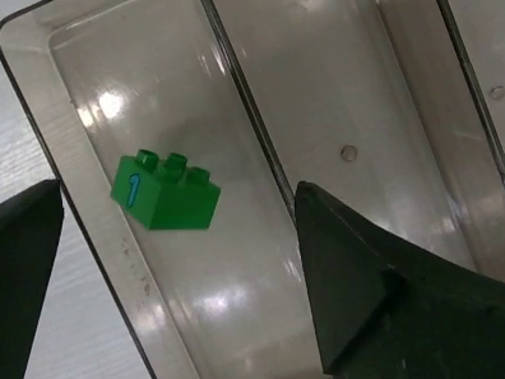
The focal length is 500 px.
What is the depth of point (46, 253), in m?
0.136
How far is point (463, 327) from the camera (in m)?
0.056
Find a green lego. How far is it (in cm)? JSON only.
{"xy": [168, 194], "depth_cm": 21.2}
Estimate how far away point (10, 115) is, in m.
0.249
